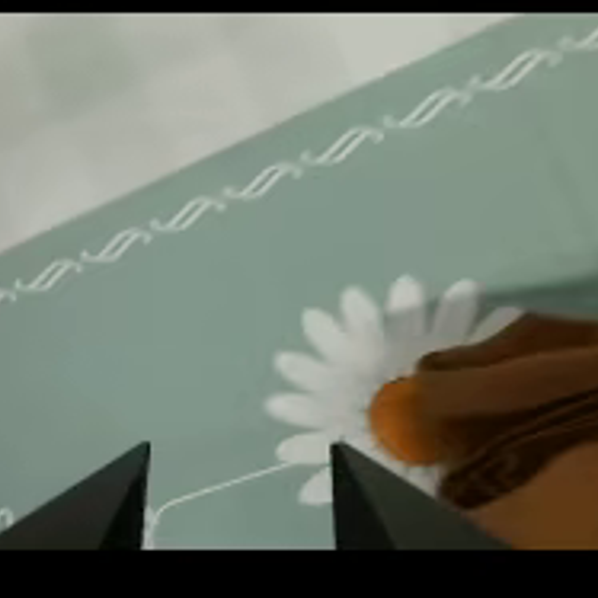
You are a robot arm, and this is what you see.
> Would pixel <449, 139> be more than 140 millimetres from the camera in this shot? Return a boolean.
True
> the camera and pixel <378, 75> less than 120 millimetres apart? Return a boolean.
False
> What is the depth value of pixel <324, 295>? Give it in millimetres. Roughly is fine. Spell it out.
Three hundred fifteen millimetres
> Guess how far pixel <295, 414> is from the lens. Give it in millimetres. Roughly is fine. Spell it out.
Three hundred twenty-one millimetres
> Pixel <378, 75> and pixel <295, 414>: distance? Give it in millimetres. Roughly is fine. Spell it out.
One hundred forty-six millimetres
